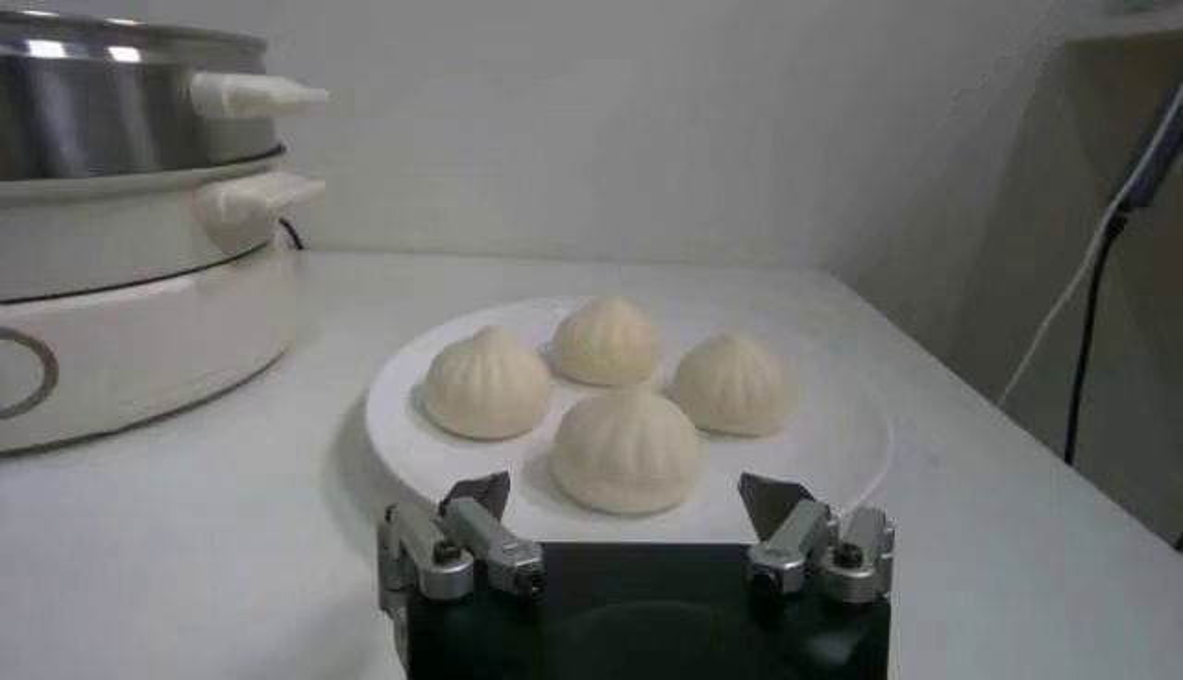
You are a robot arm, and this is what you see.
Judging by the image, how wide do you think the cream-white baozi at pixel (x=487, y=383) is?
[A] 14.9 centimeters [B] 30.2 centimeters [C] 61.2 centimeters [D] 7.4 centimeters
D
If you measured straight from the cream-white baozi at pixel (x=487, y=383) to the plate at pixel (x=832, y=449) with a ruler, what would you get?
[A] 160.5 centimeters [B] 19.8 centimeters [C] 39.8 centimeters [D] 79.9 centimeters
B
